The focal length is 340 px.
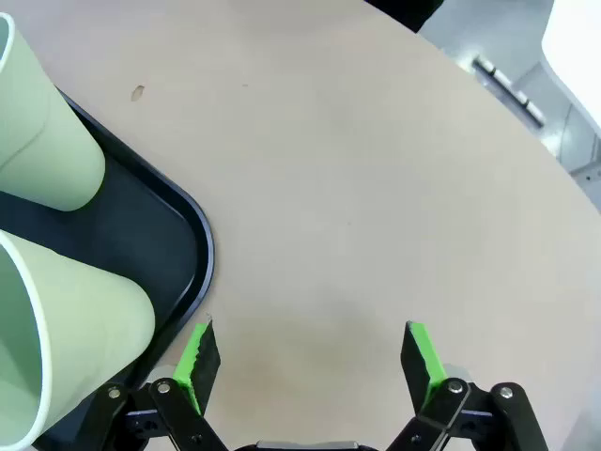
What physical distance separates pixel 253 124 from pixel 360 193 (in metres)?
0.10

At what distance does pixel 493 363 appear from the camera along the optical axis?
0.26 metres

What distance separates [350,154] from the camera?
0.900ft

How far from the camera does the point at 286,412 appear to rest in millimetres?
237

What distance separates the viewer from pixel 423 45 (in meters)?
0.31

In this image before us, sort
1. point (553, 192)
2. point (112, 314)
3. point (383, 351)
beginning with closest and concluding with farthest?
point (112, 314), point (383, 351), point (553, 192)

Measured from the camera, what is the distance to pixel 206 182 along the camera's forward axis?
255 mm

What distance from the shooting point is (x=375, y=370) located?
0.25 metres

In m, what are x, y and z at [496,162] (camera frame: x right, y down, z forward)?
(0.193, -0.076, 0.296)

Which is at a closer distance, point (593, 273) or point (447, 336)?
point (447, 336)

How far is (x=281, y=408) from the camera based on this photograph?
0.24 meters

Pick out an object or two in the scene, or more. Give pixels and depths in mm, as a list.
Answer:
- tray [192, 248]: 243 mm

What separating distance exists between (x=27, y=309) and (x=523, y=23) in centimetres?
252.9

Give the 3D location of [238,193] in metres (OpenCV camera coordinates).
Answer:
(-0.049, -0.035, 0.257)

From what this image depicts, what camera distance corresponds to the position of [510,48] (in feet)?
4.79

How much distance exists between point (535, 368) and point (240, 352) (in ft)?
0.94

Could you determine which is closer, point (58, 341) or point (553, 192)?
point (58, 341)

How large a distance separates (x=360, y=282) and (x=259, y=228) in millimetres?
87
